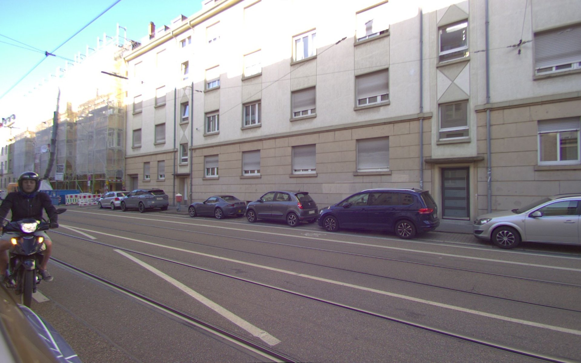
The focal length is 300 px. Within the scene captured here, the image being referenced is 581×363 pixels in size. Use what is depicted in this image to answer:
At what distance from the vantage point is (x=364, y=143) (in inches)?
601

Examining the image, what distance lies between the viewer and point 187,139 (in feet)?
79.7

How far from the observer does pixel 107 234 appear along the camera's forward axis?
9.82 m

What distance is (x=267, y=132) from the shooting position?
1901cm

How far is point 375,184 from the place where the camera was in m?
14.7

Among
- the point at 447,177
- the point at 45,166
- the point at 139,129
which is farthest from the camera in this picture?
the point at 45,166

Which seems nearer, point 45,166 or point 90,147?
point 90,147

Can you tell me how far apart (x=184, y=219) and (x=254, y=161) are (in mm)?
5962

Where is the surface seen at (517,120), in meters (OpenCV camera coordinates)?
(8.72, -2.19, 11.37)

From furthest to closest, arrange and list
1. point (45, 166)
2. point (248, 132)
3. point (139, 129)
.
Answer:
point (45, 166), point (139, 129), point (248, 132)

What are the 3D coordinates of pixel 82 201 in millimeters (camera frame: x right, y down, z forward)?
(-20558, 2013, 30488)

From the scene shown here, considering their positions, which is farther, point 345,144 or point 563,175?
point 345,144

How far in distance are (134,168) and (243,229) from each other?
22366mm

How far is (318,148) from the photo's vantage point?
54.7ft

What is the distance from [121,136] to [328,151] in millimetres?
24637

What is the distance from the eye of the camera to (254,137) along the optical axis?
65.0 ft

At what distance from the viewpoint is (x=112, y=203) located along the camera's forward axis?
23.8 meters

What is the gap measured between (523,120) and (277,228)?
10.2 meters

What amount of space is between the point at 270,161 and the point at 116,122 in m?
19.8

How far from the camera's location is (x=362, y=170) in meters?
15.3

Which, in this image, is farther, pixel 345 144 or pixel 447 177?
pixel 345 144

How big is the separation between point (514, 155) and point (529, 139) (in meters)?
0.72

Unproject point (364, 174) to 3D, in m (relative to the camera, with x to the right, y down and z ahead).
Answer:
(3.89, -0.28, 14.97)
